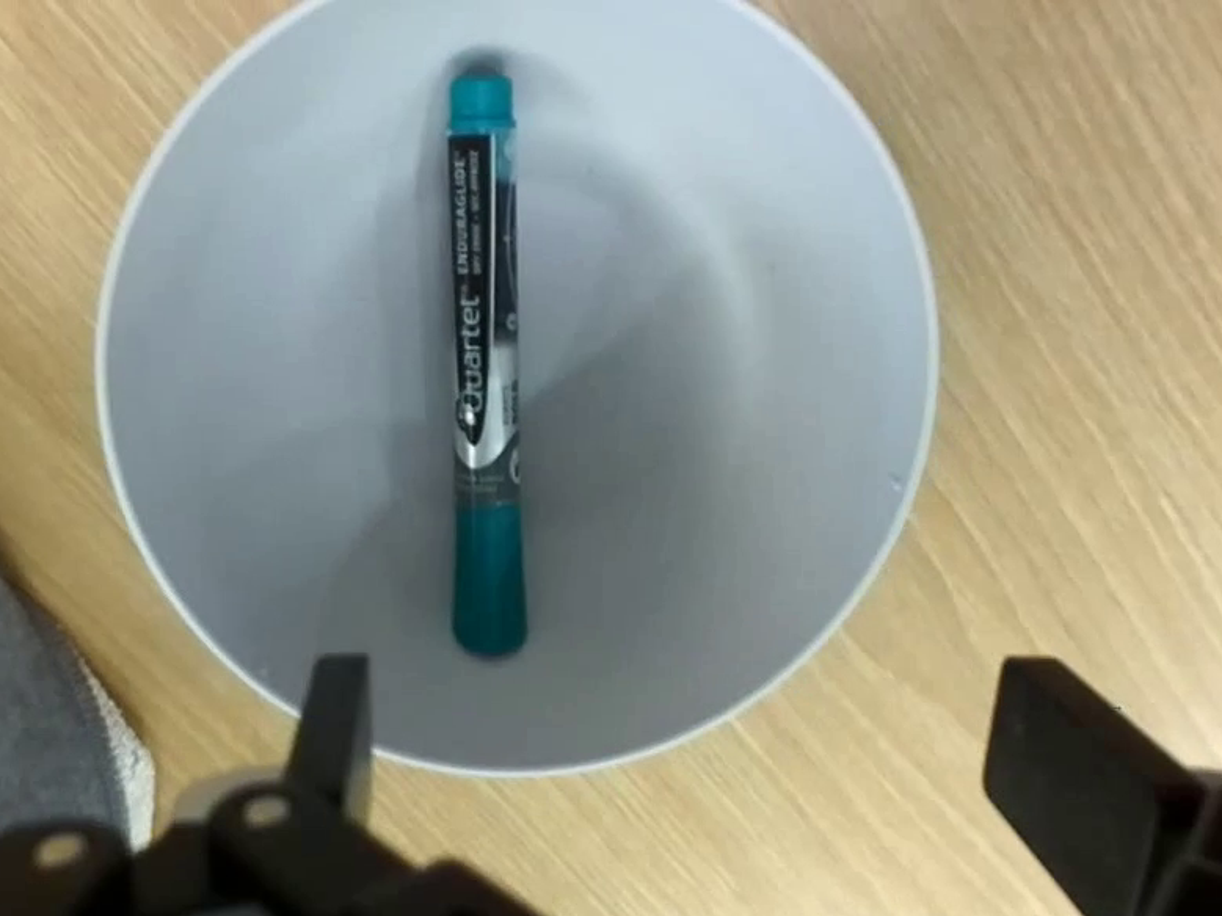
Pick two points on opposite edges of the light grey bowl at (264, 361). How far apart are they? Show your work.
Real size ≈ 17.0 cm
Edge pixels: (98, 387), (937, 387)
Apparent size = 937 - 98 = 839 px
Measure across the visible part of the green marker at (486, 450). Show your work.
Real size ≈ 13.4 cm
Edge pixels: (483, 71), (489, 657)
Apparent size = sqrt((489 - 483)^2 + (657 - 71)^2) = 586 px
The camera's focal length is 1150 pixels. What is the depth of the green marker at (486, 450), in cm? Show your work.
Depth = focal length * real size / apparent size = 1150 * 13.4 / 586 = 26.3 cm
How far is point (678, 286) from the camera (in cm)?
27.4
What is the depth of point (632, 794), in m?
0.34
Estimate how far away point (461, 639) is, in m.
0.29
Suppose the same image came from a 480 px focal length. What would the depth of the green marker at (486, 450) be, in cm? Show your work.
Depth = focal length * real size / apparent size = 480 * 13.4 / 586 = 11.0 cm
